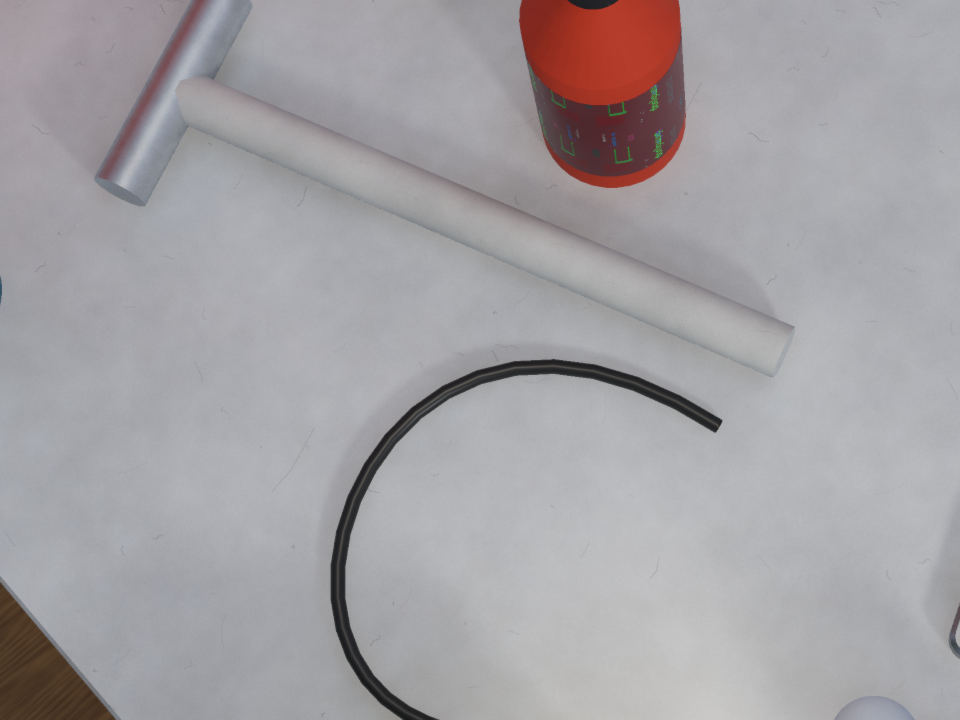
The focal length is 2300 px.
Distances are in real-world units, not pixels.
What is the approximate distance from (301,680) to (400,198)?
0.726 ft

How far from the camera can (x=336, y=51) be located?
1.098 meters

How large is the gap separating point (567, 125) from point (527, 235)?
0.193 feet

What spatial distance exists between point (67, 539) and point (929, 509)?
38.6cm

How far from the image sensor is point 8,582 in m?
1.042

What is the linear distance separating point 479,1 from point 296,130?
11.2cm

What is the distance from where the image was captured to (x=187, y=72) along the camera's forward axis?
3.529ft

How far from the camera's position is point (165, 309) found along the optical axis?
107.1cm

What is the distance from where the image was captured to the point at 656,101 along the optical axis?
986mm

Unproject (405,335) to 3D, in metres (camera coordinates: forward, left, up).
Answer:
(1.055, 0.034, 0.011)

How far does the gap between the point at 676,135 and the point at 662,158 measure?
0.013 m

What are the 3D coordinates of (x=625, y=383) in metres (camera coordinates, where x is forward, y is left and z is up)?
(1.031, -0.065, -0.011)

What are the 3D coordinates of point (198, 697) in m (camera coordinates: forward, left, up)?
(1.018, 0.124, -0.149)

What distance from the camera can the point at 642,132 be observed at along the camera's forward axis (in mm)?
1008

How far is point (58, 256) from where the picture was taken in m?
1.084

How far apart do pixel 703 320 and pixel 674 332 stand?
16 millimetres

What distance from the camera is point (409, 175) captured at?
41.33 inches

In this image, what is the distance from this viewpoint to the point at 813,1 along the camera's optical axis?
1.079 meters
